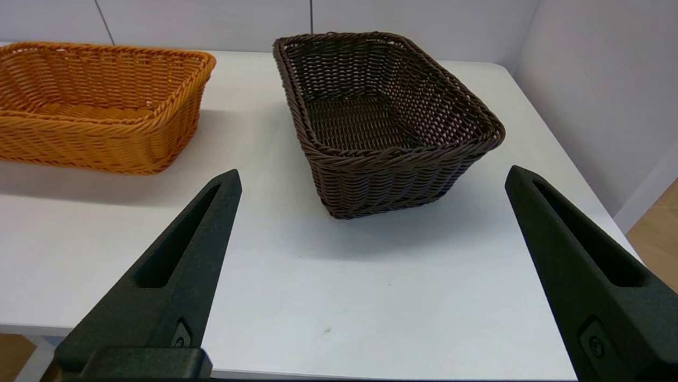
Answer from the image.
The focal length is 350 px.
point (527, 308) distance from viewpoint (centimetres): 27
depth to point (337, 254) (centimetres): 31
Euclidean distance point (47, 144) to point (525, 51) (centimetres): 73
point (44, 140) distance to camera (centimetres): 35
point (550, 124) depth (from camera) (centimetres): 54
